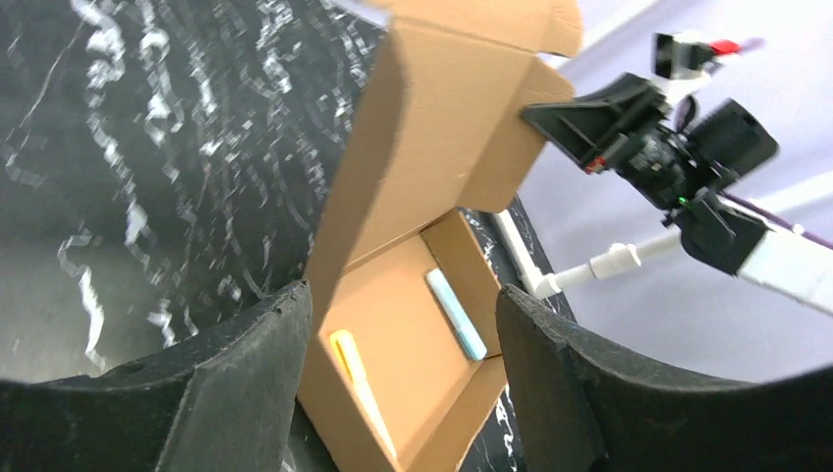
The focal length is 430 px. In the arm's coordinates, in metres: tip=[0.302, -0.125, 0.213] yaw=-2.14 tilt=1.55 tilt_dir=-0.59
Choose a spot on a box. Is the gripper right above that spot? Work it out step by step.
Box: pixel (443, 147)
Where the gripper would land: (169, 407)
Offset right in the picture ≈ 0.094 m
Offset up in the picture ≈ 0.198 m
Picture right, in the arm's axes = (cos(yaw), sin(yaw)) = (cos(-2.14), sin(-2.14)) = (-0.539, -0.842)
Picture up, in the arm's axes = (-sin(yaw), cos(yaw)) = (0.842, -0.539)
Move = offset right * picture right + offset up * picture up = 0.094 * (-0.539, -0.842) + 0.198 * (0.842, -0.539) = (0.116, -0.186) m
New position = tip + move = (0.302, -0.125) + (0.116, -0.186) = (0.418, -0.311) m
Distance to move = sqrt(0.116^2 + (-0.186)^2) = 0.219 m
Lined up (within 0.02 m)? 0.219 >= 0.02, so no
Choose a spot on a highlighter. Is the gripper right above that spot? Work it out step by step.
Highlighter: pixel (351, 351)
Where the gripper would land: (169, 407)
Offset right in the picture ≈ 0.123 m
Offset up in the picture ≈ 0.070 m
Picture right, in the arm's axes = (cos(yaw), sin(yaw)) = (cos(-2.14), sin(-2.14)) = (-0.539, -0.842)
Picture up, in the arm's axes = (-sin(yaw), cos(yaw)) = (0.842, -0.539)
Move = offset right * picture right + offset up * picture up = 0.123 * (-0.539, -0.842) + 0.070 * (0.842, -0.539) = (-0.007, -0.141) m
New position = tip + move = (0.302, -0.125) + (-0.007, -0.141) = (0.295, -0.266) m
Distance to move = sqrt((-0.007)^2 + (-0.141)^2) = 0.141 m
Lined up (within 0.02 m)? 0.141 >= 0.02, so no
